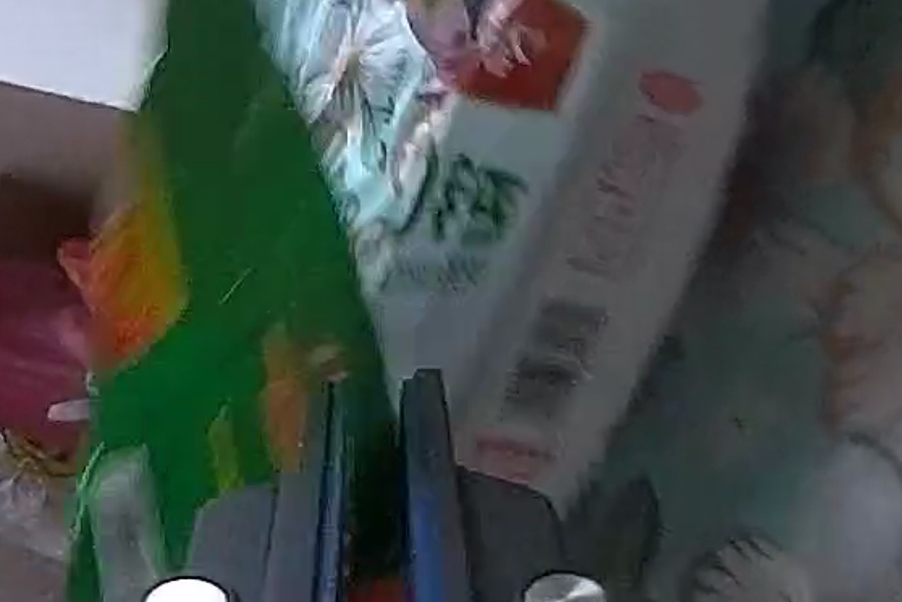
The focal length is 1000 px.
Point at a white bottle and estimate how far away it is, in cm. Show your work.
Pixel: (548, 243)
Endpoints: (468, 63), (725, 177)
Size in pixels = sqrt((725 - 468)^2 + (177 - 63)^2) = 281 px
Physical size ≈ 5.5 cm
Distance from the camera = focal length * physical size / size in pixels = 1000 * 5.5 / 281 = 19.6 cm
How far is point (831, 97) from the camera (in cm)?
18.7
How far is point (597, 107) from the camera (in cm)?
18.0
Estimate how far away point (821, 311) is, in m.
0.179
